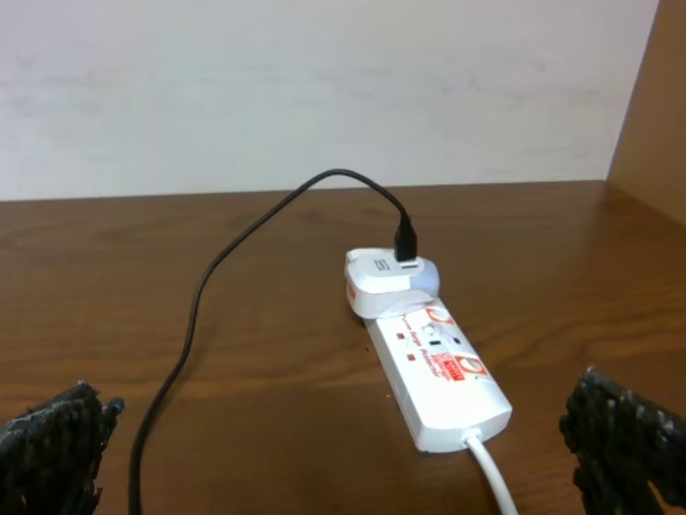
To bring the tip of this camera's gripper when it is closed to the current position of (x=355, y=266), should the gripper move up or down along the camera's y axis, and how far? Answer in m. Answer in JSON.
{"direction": "up", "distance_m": 0.027}

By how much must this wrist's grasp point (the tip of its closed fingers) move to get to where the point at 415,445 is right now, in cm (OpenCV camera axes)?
(4.9, 8.3, 19.7)

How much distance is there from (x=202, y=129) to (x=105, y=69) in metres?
0.123

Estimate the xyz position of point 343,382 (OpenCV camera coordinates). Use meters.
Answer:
(0.000, 0.090, 0.335)

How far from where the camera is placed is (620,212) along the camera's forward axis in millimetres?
625

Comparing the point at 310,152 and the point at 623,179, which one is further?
the point at 623,179

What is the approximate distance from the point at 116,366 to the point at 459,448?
245 mm

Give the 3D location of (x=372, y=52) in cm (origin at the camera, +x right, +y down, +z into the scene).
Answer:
(3.5, -24.8, 56.1)

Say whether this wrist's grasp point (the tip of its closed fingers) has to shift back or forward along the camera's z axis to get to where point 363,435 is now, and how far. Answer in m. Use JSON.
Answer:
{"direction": "forward", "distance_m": 0.202}

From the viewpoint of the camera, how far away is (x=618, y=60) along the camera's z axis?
635 mm

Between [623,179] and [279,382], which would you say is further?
[623,179]

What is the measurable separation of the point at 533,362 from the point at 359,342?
0.445ft

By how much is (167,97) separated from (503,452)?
50.0 centimetres

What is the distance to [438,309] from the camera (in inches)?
14.80

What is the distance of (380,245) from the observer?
1.671 feet

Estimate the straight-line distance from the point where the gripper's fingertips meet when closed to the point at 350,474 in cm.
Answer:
20.0

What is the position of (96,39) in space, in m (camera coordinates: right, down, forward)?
(-0.269, -0.238, 0.489)

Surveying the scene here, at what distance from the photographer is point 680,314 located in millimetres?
435

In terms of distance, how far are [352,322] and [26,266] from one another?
1.060 ft

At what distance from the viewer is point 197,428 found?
292 mm

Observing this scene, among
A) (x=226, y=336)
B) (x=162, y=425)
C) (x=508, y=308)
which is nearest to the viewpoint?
(x=162, y=425)

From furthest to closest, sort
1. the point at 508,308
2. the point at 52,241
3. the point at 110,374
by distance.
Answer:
the point at 52,241 > the point at 508,308 > the point at 110,374

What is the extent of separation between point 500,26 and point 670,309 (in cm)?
37.8

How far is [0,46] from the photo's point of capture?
473 mm

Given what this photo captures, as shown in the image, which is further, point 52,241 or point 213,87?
point 213,87

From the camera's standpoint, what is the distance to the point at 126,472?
0.859 feet

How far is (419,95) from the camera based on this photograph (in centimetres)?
60.1
